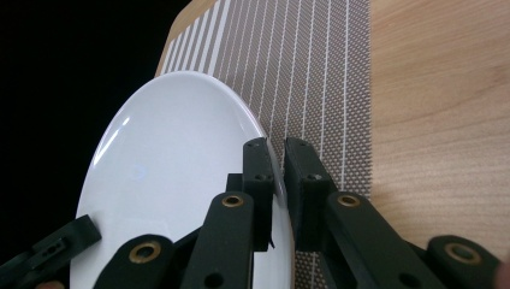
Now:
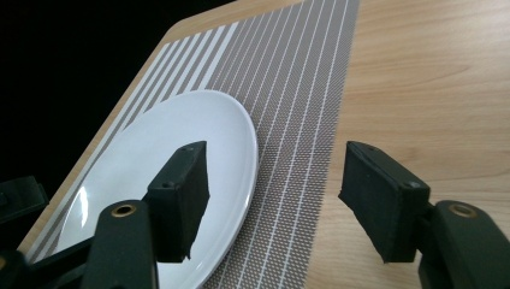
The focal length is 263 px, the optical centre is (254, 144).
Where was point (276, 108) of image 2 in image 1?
[290, 72]
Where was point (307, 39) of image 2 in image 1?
out of view
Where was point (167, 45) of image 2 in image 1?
[173, 40]
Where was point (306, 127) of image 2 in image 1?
[330, 83]
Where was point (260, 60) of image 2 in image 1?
[262, 22]
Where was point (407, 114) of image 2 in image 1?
[475, 20]
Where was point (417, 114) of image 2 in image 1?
[496, 13]
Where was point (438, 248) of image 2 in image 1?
on the gripper
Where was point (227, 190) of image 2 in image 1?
hidden
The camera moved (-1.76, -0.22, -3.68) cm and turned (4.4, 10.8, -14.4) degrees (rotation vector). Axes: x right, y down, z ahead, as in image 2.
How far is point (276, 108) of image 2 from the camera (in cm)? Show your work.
Match in image 1: (290, 72)
Lens distortion: small
Without the rotation = (290, 72) rotated by (-4.4, -10.8, 14.4) degrees = (254, 99)
Parallax in x = 254 - 276 = -22 px
Pixels from centre = 254 - 254 = 0 px
Depth = (focal length · move right - pixels from centre · move ahead) / parallax = (263 · (-1.76) - 0 · (-3.68)) / (-22) = (-462.88 - 0) / (-22) = -462.88 / (-22) = 21.0 cm
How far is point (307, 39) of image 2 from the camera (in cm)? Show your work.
Match in image 1: out of view, so can't triangulate
Depth ≈ 24.9 cm
